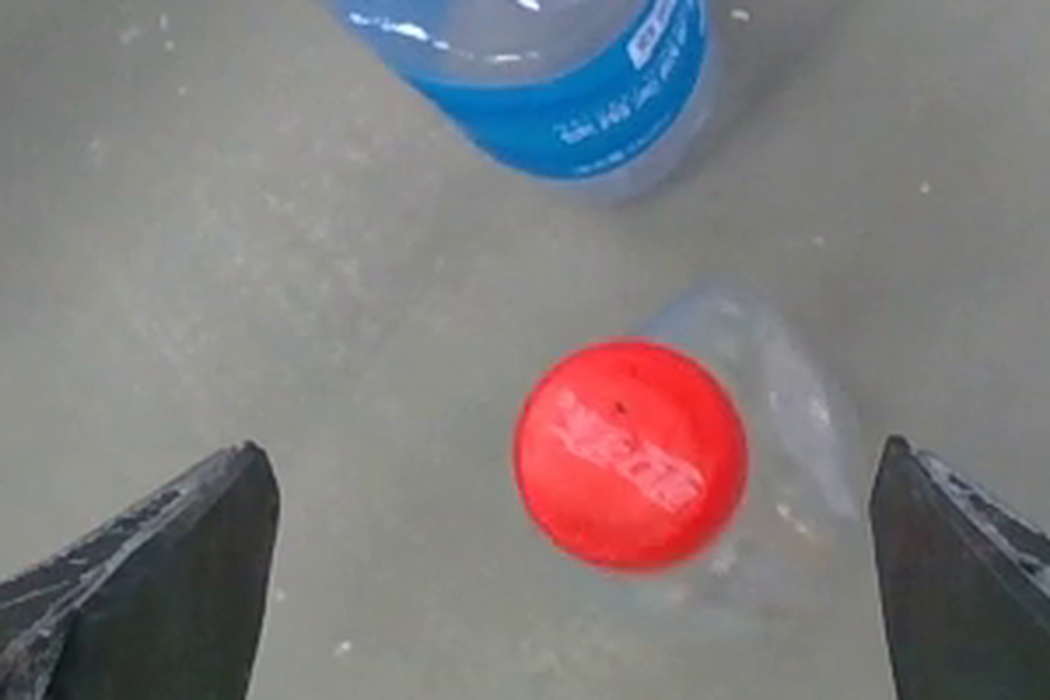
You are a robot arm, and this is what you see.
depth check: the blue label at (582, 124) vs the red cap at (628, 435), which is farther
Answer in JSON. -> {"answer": "blue label"}
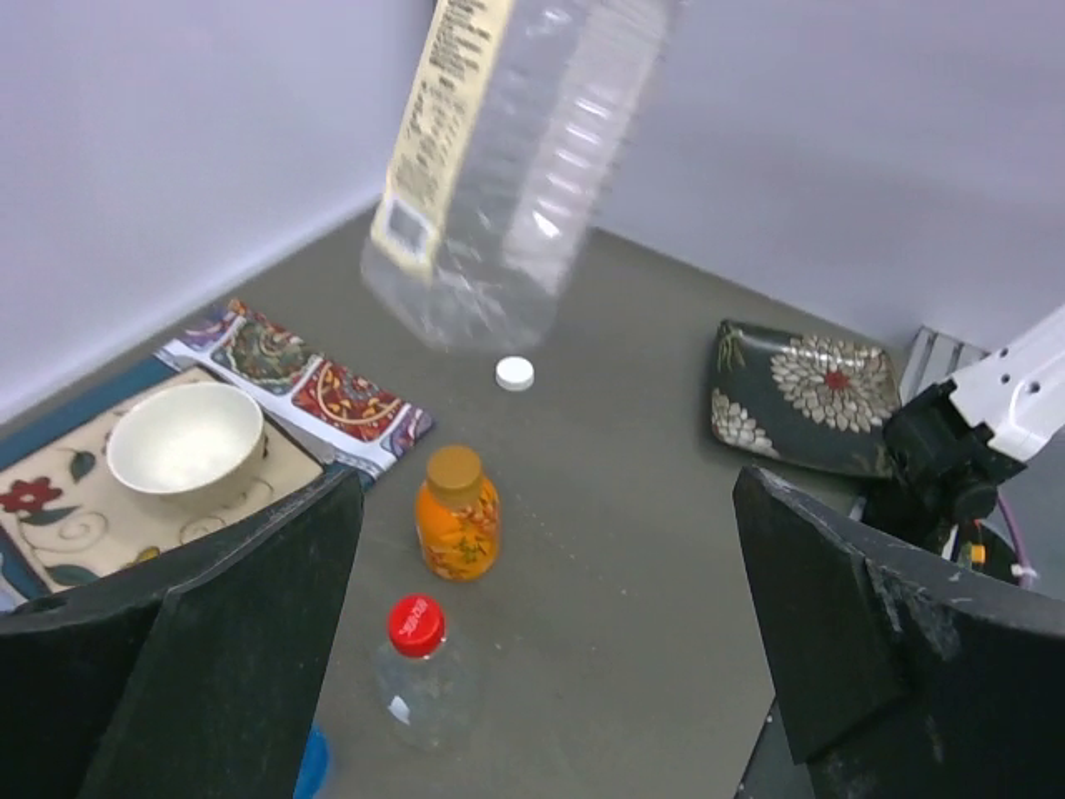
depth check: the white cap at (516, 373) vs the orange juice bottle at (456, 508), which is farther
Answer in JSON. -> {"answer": "white cap"}
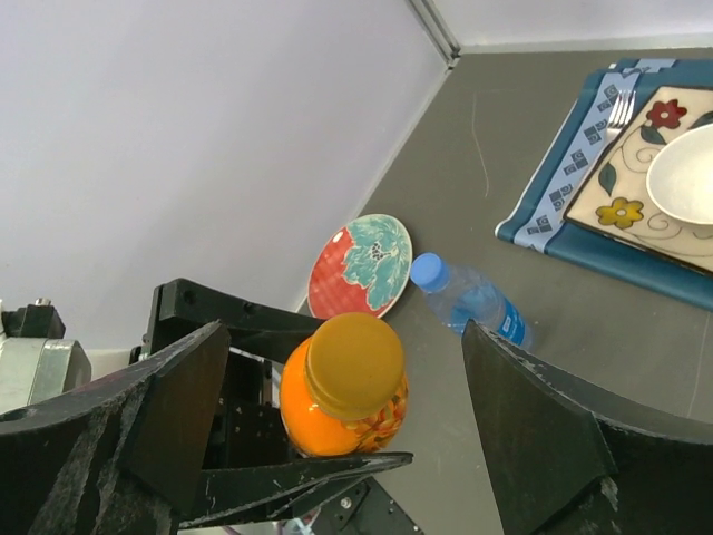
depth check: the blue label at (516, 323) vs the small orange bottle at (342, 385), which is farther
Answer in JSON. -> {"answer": "blue label"}
